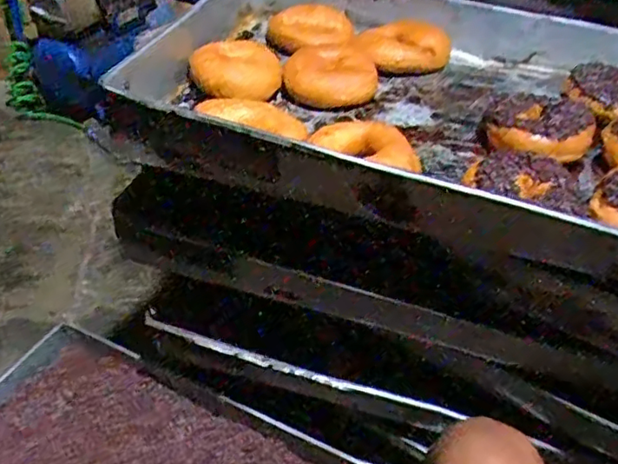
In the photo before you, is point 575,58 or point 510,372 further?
point 575,58

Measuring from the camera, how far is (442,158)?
54.1 centimetres

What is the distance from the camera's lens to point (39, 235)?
1253mm

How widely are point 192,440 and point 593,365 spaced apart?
1.466ft

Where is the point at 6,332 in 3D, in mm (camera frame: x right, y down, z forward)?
(-544, 180, 1080)

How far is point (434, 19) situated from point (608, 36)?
0.628 ft

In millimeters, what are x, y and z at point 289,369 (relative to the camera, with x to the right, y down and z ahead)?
(-20, 140, 612)

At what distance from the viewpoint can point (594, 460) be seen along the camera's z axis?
1.862 ft

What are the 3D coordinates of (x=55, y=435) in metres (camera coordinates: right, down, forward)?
(-0.296, 0.237, 0.700)

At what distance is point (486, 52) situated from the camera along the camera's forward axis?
70.6 centimetres

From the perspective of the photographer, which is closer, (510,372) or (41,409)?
(510,372)

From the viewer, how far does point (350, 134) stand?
512 millimetres

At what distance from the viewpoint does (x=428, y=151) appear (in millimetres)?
548

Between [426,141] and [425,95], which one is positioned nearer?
[426,141]

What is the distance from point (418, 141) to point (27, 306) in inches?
34.36

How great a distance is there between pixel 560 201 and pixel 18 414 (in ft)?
2.08

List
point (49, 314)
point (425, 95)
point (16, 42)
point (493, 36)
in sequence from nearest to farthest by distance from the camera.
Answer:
point (425, 95) → point (493, 36) → point (49, 314) → point (16, 42)

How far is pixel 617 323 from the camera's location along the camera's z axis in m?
0.46

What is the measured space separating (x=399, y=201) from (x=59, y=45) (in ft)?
4.00

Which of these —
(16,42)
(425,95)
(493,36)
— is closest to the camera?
(425,95)

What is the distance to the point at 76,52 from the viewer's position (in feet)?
4.62

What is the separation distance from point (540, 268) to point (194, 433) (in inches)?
17.90

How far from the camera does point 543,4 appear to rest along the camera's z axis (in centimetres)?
85.5
